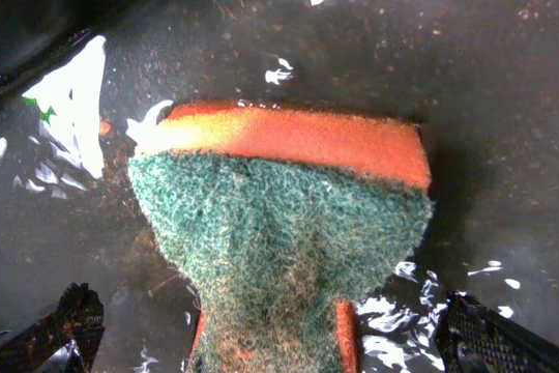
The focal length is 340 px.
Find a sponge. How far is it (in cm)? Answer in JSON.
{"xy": [285, 203], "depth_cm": 6.7}
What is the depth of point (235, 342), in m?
0.077
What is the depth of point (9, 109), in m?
0.093
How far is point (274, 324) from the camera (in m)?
0.075
